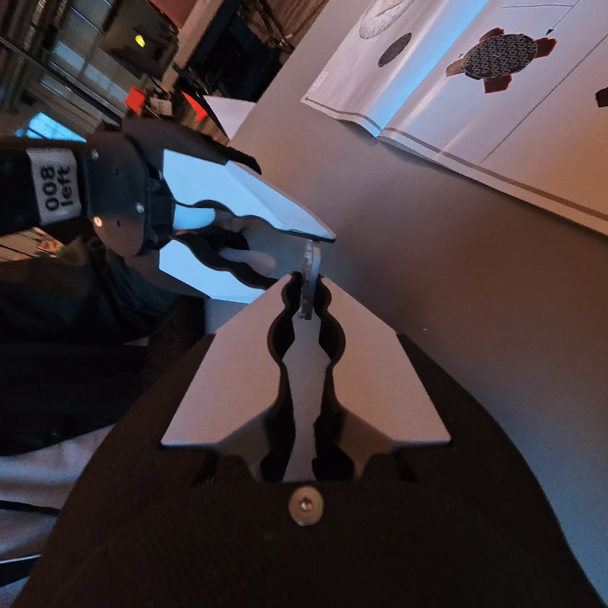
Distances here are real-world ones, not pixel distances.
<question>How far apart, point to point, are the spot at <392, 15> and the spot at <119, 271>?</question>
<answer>Roughly 408 millimeters in a straight line.</answer>
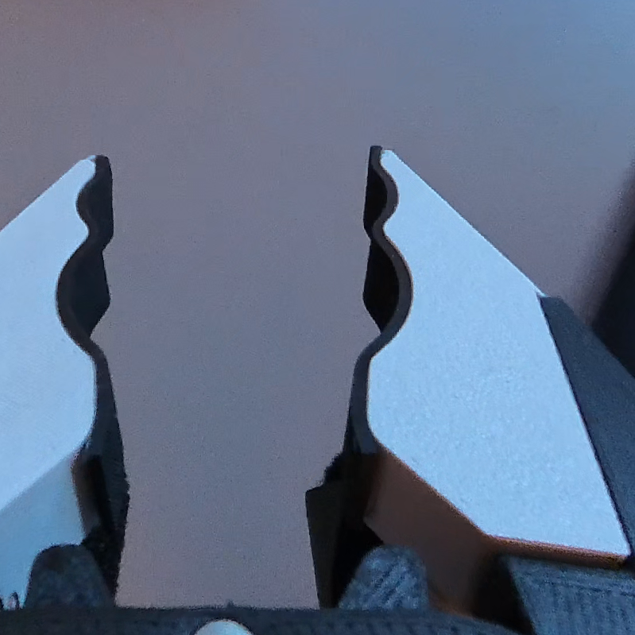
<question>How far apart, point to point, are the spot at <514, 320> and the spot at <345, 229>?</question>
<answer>Roughly 138 millimeters in a straight line.</answer>
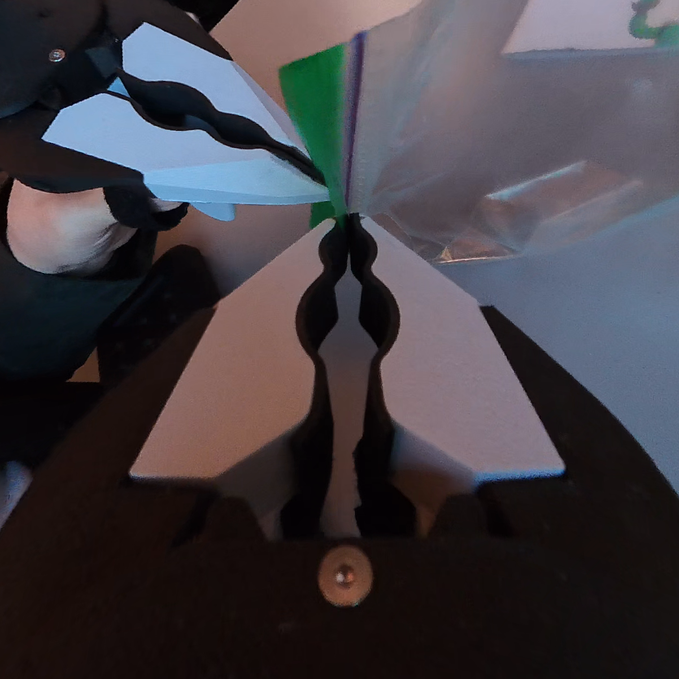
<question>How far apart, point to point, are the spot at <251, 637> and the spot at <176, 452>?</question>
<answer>Roughly 29 millimeters in a straight line.</answer>
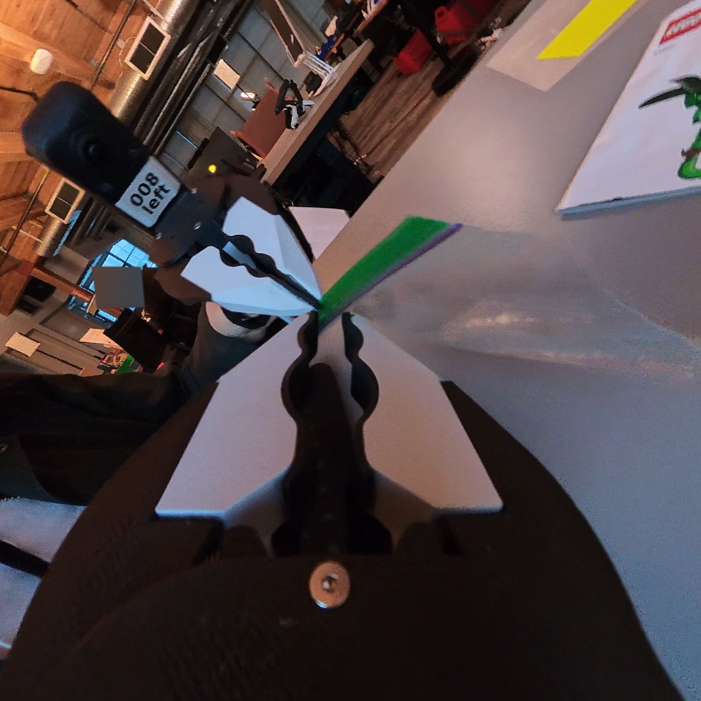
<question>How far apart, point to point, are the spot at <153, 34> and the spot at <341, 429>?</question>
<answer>Roughly 6816 millimeters in a straight line.</answer>
